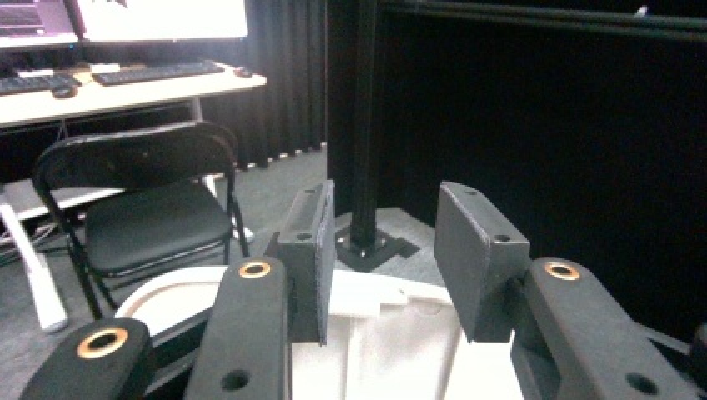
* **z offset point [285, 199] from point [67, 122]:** 62 cm
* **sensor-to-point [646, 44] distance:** 84 cm
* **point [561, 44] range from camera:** 97 cm
